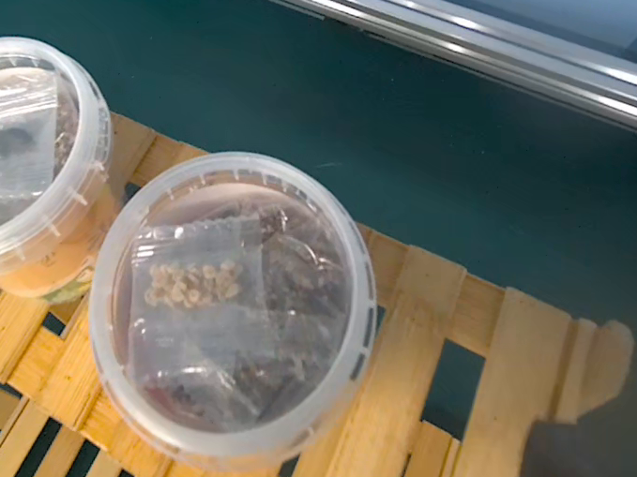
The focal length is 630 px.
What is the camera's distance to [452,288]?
0.743 feet

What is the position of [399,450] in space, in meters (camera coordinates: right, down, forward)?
(0.022, 0.057, 0.208)

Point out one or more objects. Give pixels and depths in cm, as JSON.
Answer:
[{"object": "red tub", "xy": [231, 306], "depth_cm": 15.3}]

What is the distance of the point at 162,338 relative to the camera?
0.150 meters

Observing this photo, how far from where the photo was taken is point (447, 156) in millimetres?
558

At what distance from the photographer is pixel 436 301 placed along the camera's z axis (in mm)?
224

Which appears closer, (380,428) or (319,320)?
(319,320)

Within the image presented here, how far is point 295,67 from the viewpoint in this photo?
0.592 meters

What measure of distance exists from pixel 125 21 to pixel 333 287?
1.816ft

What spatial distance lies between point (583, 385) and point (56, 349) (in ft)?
0.559

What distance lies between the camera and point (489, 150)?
0.561m

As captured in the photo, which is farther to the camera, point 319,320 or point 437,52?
point 437,52

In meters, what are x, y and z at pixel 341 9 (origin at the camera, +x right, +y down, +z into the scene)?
(0.020, -0.190, 0.542)

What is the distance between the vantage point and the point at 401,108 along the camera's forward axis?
576 millimetres

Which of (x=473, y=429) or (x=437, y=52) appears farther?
(x=437, y=52)

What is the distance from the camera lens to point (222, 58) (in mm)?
598

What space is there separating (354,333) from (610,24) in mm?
442

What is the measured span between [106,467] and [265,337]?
352mm
